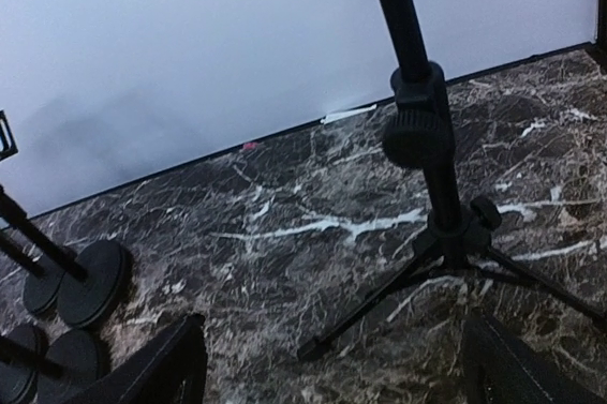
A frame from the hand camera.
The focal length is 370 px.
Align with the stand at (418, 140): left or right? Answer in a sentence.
To grasp the stand at (418, 140), the jaws have to slide right.
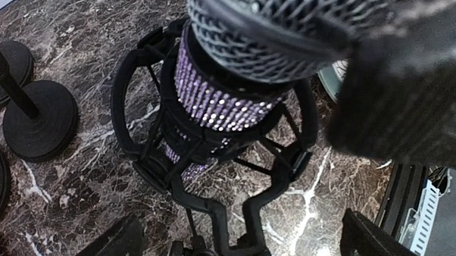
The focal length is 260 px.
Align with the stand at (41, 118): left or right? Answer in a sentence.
To grasp the stand at (41, 118), the jaws have to slide left.
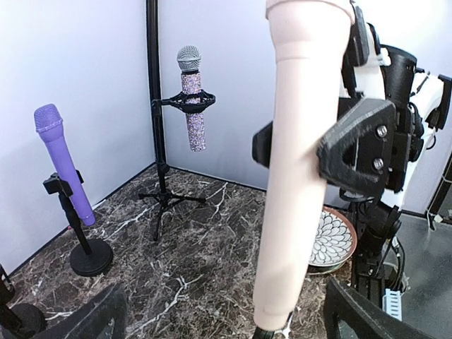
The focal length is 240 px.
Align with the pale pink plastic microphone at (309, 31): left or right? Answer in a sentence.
To grasp the pale pink plastic microphone at (309, 31), the jaws have to slide right.
